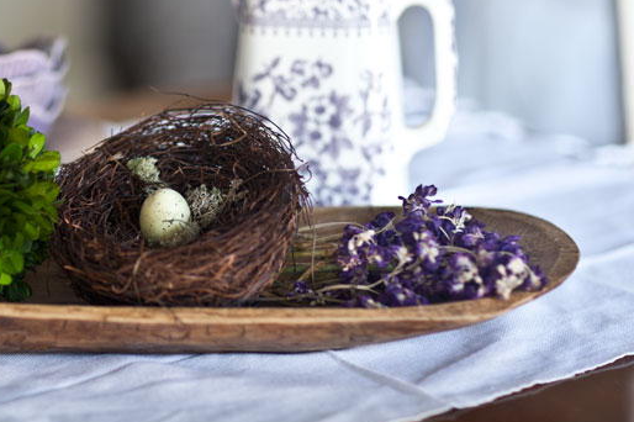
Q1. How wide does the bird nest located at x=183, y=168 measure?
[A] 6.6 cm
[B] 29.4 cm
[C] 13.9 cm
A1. C

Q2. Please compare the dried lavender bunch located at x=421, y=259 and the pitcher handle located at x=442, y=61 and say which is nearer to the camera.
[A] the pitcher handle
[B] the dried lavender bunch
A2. B

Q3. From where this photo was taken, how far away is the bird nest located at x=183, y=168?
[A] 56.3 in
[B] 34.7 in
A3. B

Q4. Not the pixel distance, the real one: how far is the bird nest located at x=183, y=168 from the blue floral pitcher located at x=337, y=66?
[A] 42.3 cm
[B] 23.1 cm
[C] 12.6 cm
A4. C

